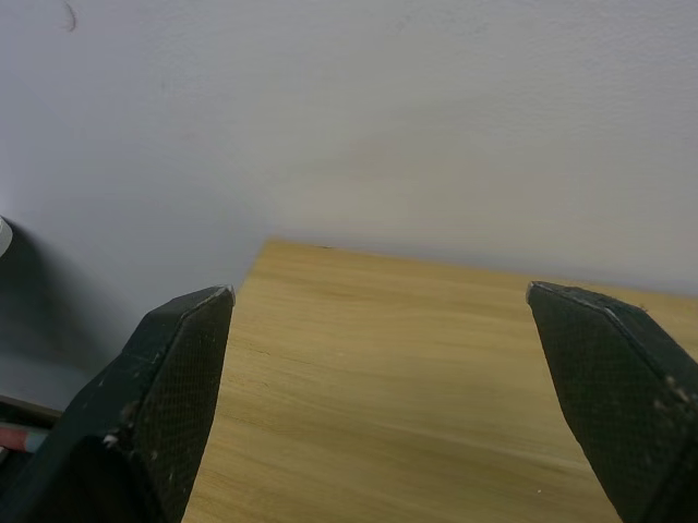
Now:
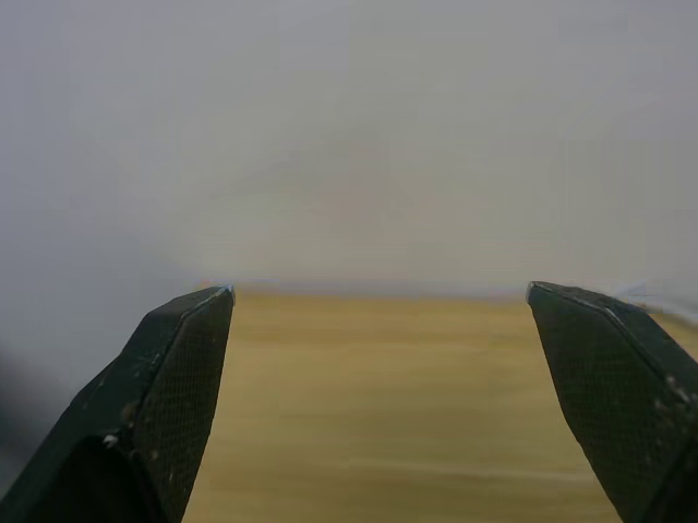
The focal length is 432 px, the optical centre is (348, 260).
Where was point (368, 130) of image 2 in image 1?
[467, 77]
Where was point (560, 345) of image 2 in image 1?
on the gripper
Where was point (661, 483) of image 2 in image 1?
on the gripper
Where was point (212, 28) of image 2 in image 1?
out of view
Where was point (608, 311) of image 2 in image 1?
on the gripper
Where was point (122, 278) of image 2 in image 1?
[204, 222]
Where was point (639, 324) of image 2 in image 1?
on the gripper
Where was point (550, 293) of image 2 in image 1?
on the gripper
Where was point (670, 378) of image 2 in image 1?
on the gripper
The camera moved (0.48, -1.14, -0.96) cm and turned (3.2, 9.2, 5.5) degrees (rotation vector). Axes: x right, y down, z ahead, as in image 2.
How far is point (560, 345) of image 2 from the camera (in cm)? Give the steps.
In image 1: it moves with the camera, so can't triangulate
Depth ≈ 8.4 cm
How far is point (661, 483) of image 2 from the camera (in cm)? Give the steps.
In image 1: it moves with the camera, so can't triangulate
Depth ≈ 5.9 cm
